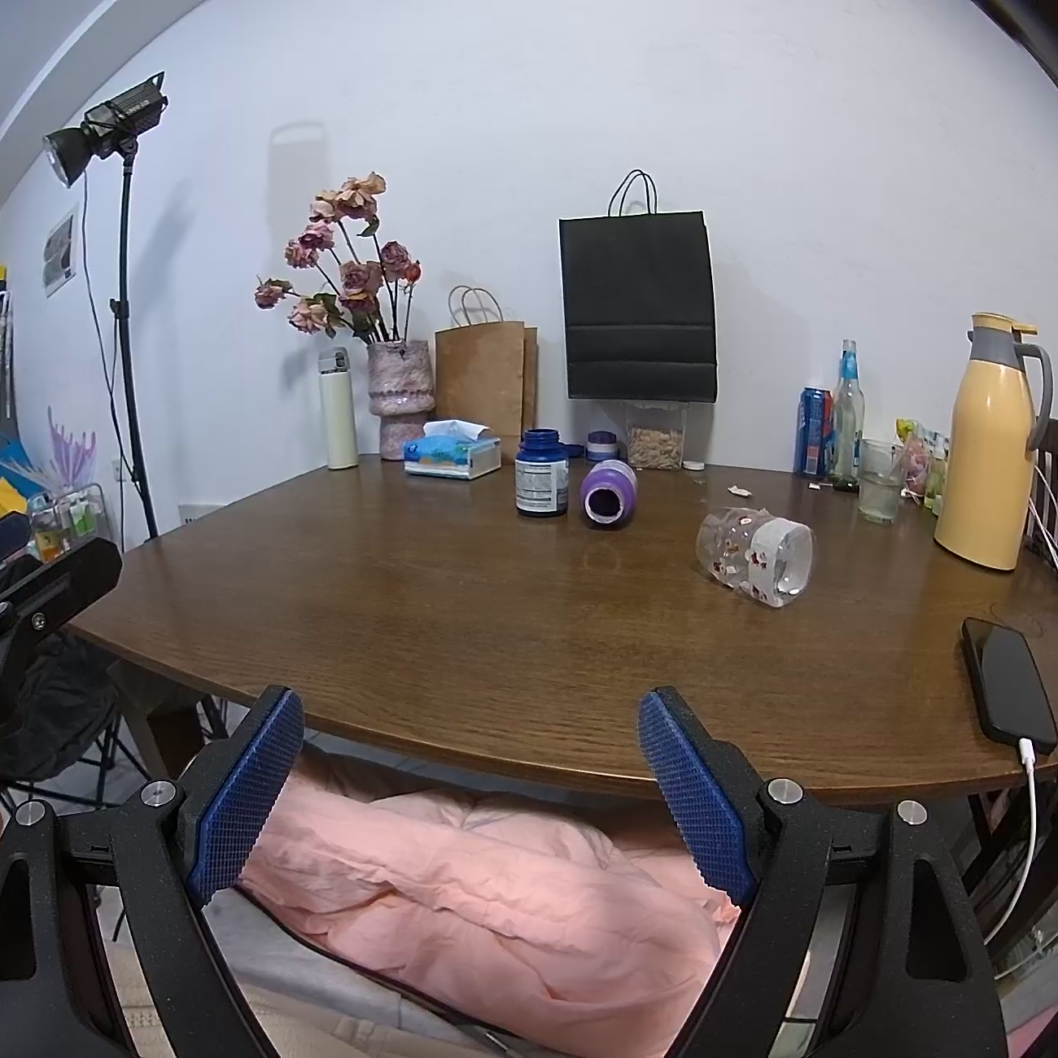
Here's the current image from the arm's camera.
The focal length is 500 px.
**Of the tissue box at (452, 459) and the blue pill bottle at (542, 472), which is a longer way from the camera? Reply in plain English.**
In terms of distance to the camera, between the tissue box at (452, 459) and the blue pill bottle at (542, 472) the larger belongs to the tissue box.

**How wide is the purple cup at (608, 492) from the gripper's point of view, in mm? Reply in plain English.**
From the image, the width of the purple cup at (608, 492) is estimated at 63 millimeters.

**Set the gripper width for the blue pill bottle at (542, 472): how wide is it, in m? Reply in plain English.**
Width-wise, the blue pill bottle at (542, 472) comes in at 0.063 meters.

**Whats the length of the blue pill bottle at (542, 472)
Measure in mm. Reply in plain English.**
Along its longest axis, the blue pill bottle at (542, 472) measures 103 millimeters.

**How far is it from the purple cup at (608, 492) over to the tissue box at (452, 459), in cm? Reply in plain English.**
In the real scene, the purple cup at (608, 492) and the tissue box at (452, 459) are separated by 31.7 centimeters, point to point.

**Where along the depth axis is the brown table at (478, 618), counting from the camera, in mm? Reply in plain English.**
The z-distance from the camera to the brown table at (478, 618) is 371 millimeters.

